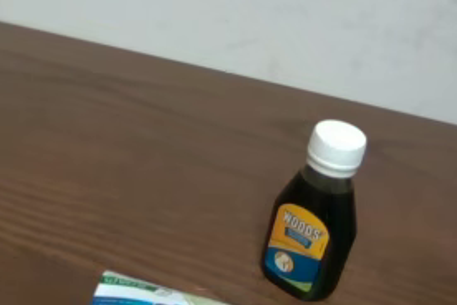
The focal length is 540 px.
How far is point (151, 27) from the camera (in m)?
0.619
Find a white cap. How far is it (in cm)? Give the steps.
Pixel: (333, 151)
Opposite edges: (309, 140), (361, 157)
Size in pixels = √((361 − 309)² + (157 − 140)²) = 55 px
Physical size ≈ 3.0 cm
Distance from the camera = focal length × physical size ÷ size in pixels = 540 × 3.0 ÷ 55 = 29.5 cm
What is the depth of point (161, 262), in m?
0.350
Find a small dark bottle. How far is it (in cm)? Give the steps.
Pixel: (312, 234)
Opposite edges: (279, 196), (354, 221)
Size in pixels = √((354 − 279)² + (221 − 196)²) = 79 px
Physical size ≈ 4.6 cm
Distance from the camera = focal length × physical size ÷ size in pixels = 540 × 4.6 ÷ 79 = 31.4 cm
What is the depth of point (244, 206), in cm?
41.7
